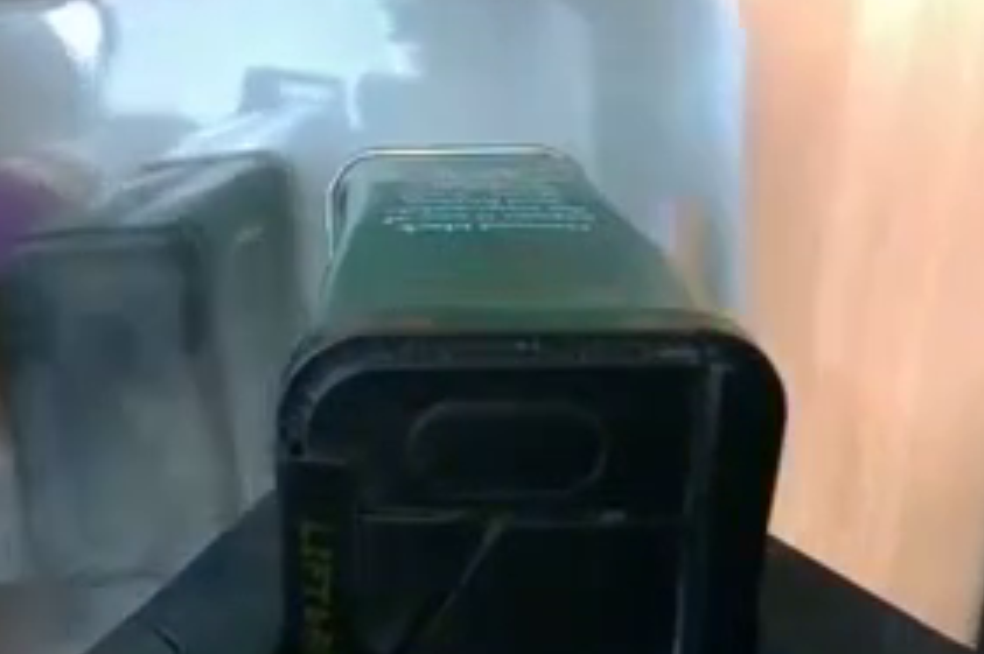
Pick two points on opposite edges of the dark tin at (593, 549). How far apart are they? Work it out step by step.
Real span ≈ 3.0 cm
Edges: (288, 549), (761, 549)
Apparent span = 761 - 288 = 473 px
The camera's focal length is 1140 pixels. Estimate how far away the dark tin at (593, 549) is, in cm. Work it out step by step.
Depth = focal length · real span / apparent span = 1140 · 3.0 / 473 = 7.2 cm
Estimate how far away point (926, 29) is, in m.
0.21
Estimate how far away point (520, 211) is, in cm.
10.5
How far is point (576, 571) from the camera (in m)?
0.07
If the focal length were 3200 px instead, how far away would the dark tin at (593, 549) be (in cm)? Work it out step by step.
Depth = focal length · real span / apparent span = 3200 · 3.0 / 473 = 20.3 cm
